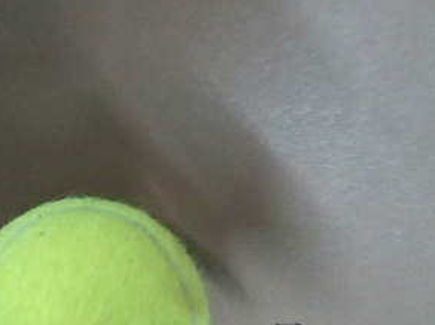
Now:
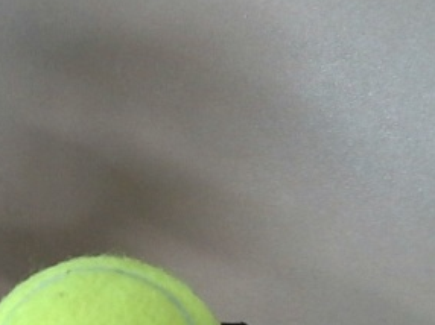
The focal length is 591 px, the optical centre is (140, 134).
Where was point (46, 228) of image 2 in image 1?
out of view
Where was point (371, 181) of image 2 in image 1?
[327, 109]
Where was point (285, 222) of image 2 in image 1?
[196, 121]
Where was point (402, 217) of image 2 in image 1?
[343, 170]
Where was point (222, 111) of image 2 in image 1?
out of view
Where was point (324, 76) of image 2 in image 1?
out of view
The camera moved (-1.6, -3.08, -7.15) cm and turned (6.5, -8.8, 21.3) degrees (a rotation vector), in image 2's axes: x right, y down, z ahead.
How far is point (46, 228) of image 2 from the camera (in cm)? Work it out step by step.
Match in image 1: out of view, so can't triangulate
Depth ≈ 25.2 cm
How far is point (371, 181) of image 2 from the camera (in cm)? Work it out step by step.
Match in image 1: (327, 109)
Lens distortion: small
Without the rotation = (327, 109) rotated by (-6.5, 8.8, -21.3) degrees = (418, 88)
Disparity in y = 88 − 181 = -93 px
Pixels from centre = 88 − 134 = -46 px
Depth = (focal length × move down − pixels from centre × move ahead) ÷ disparity = (591 × (-3.08) − (-46) × (-7.15)) ÷ (-93) = (-1820.28 − 328.9) ÷ (-93) = -2149.18 ÷ (-93) = 23.1 cm
